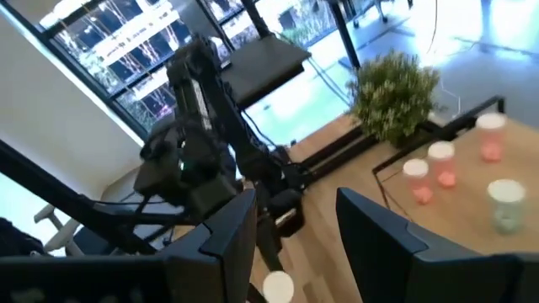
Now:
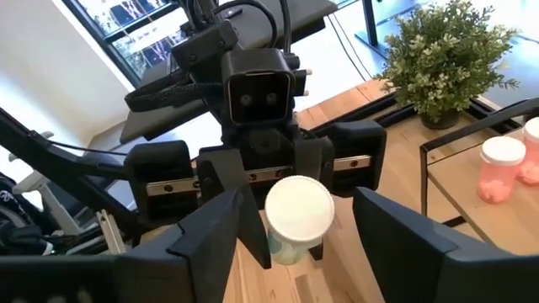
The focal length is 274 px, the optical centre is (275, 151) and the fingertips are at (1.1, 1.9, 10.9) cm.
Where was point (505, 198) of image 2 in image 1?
[429, 199]
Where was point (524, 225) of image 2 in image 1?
[442, 217]
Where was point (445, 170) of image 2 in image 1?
[394, 184]
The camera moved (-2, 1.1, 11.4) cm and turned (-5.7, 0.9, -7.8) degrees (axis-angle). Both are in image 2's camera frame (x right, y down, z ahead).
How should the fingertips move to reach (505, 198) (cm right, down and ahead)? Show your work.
In image 1: (429, 199)
Lens distortion: small
Corrected for the turn = (429, 199) rotated by (5.7, -0.9, 7.8) degrees = (415, 191)
Disparity in x = 415 - 505 = -90 px
Pixels from centre = 415 - 275 = 140 px
Depth = (focal length * move right - pixels from centre * move ahead) / disparity = (274 * (-2) - 140 * 11.4) / (-90) = (-548 - 1596) / (-90) = -2144 / (-90) = 23.8 cm
Right of the camera ≈ 20.3 cm
Down from the camera ≈ 4.2 cm
From the fingertips = (right, down, depth) - fingertips = (20.3, 4.2, 23.8) - (1.1, 1.9, 10.9) = (19.2, 2.3, 12.9) cm
Between the fingers? no
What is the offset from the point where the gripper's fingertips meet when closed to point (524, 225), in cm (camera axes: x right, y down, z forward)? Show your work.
In image 1: (442, 217)
Lens distortion: small
Corrected for the turn = (442, 217) rotated by (5.7, -0.9, 7.8) degrees = (424, 209)
Disparity in x = 424 - 524 = -100 px
Pixels from centre = 424 - 275 = 149 px
Depth = (focal length * move right - pixels from centre * move ahead) / disparity = (274 * (-2) - 149 * 11.4) / (-100) = (-548 - 1698.6) / (-100) = -2246.6 / (-100) = 22.5 cm
Right of the camera ≈ 20.8 cm
Down from the camera ≈ 6.3 cm
From the fingertips = (right, down, depth) - fingertips = (20.8, 6.3, 22.5) - (1.1, 1.9, 10.9) = (19.7, 4.4, 11.6) cm
Between the fingers? no
